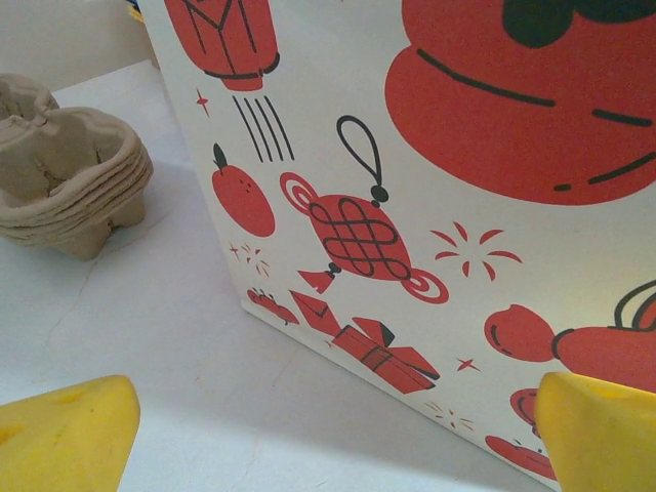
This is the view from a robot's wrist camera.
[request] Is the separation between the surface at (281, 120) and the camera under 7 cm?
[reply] Nope
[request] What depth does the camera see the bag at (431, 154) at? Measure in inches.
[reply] Somewhere near 3.9 in.
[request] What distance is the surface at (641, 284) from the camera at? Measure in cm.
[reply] That's 8.9 cm.
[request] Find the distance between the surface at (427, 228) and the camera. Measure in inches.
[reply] Its depth is about 4.6 in.
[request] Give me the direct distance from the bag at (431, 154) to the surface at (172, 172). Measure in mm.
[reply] Approximately 309 mm.
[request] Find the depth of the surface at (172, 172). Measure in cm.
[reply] Close to 35.8 cm.
